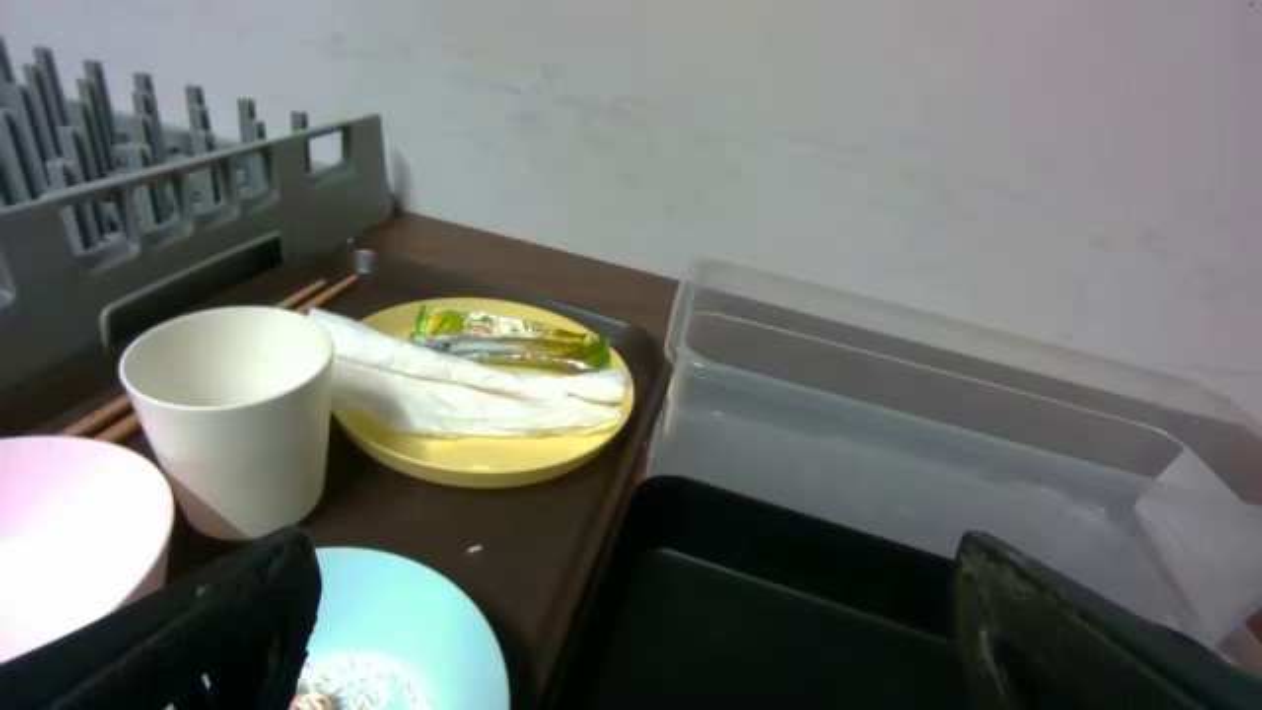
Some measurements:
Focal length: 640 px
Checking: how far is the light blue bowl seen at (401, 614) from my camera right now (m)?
0.24 m.
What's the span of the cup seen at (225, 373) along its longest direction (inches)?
4 in.
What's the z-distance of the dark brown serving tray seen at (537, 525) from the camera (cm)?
32 cm.
